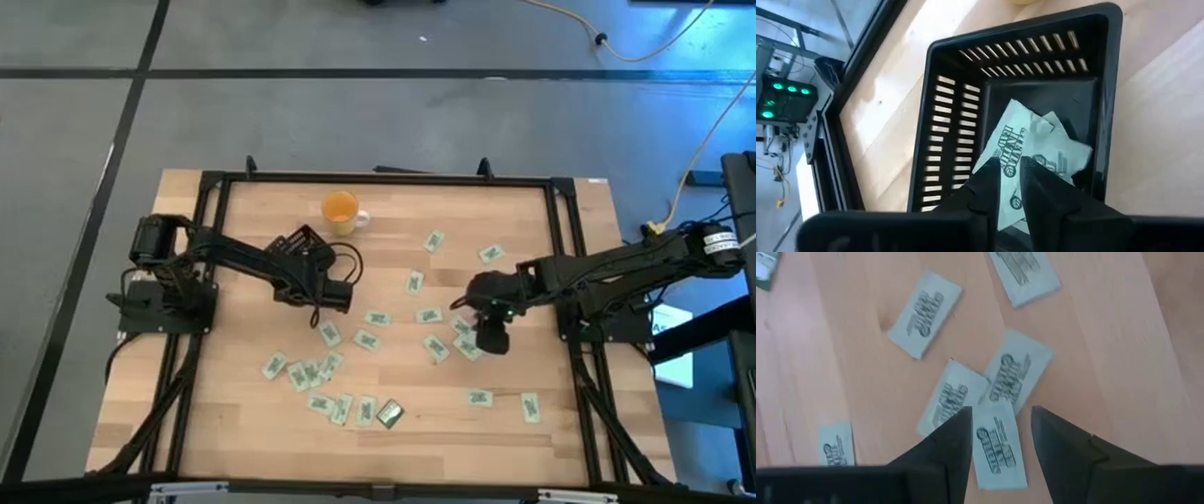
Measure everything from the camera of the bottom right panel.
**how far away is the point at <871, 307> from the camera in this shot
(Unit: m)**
0.183 m

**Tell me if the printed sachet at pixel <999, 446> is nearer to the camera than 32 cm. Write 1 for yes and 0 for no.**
1

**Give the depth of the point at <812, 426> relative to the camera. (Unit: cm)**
19.9 cm

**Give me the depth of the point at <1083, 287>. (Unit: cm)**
14.9 cm

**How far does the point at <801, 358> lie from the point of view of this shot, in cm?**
20.0 cm

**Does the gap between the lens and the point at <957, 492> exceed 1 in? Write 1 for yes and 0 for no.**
1

